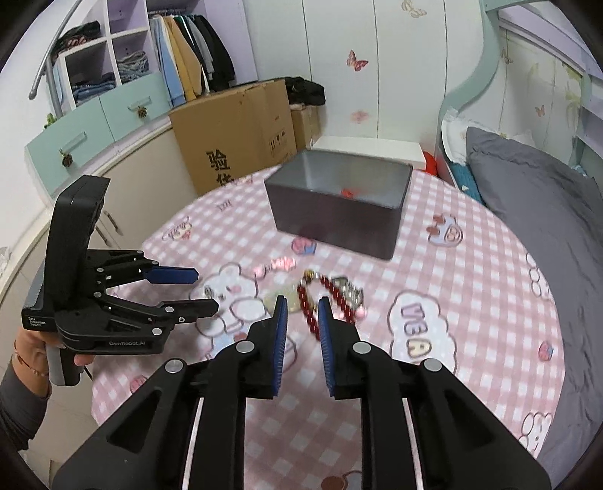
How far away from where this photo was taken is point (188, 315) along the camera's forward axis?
164 mm

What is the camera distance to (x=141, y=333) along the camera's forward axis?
11.8cm

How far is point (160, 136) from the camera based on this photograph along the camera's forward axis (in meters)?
0.803

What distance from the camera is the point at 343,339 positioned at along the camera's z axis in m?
0.087

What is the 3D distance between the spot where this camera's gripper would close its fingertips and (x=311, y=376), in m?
0.068

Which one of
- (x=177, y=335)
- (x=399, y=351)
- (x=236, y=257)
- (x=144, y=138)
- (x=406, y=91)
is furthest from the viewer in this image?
(x=406, y=91)

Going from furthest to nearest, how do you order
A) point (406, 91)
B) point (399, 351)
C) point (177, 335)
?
point (406, 91) > point (177, 335) > point (399, 351)

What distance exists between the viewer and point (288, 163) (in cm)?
26.5

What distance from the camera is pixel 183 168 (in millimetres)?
977

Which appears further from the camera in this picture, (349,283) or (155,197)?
(155,197)

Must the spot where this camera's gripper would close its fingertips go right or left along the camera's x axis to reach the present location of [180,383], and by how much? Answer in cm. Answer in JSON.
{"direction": "left", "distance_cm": 3.8}

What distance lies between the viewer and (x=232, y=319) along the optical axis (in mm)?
200

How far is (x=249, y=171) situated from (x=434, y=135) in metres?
1.090

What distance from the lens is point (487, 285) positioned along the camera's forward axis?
180 mm

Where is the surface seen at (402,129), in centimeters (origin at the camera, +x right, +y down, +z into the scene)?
(60.7, -69.7, 116.8)

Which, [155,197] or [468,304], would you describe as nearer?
[468,304]

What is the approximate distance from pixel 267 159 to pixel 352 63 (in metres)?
0.813

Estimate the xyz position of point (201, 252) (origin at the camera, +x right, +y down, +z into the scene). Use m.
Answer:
(-0.121, 0.008, 0.269)

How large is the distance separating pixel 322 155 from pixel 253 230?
129 mm

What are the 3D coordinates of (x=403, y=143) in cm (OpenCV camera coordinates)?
(61.1, -60.6, 118.6)

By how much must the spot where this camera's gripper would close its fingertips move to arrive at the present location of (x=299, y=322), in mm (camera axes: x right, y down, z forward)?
(-2, 28, 62)

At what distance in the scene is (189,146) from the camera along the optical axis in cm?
87.2

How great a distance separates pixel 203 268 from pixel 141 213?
2.668ft

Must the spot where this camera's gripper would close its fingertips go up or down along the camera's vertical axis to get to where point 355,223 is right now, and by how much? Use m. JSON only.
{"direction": "up", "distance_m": 0.058}

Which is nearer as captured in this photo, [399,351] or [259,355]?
[259,355]

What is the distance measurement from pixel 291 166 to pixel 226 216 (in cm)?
11.6

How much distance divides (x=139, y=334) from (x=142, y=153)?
3.096 ft
